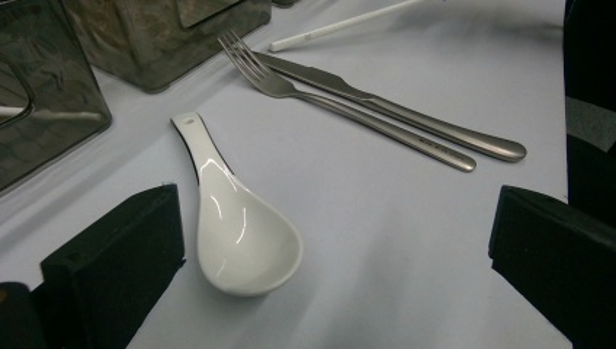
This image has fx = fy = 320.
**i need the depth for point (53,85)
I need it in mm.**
155

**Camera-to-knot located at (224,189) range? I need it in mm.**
Not in view.

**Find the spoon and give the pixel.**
(240,224)

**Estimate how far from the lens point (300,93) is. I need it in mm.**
230

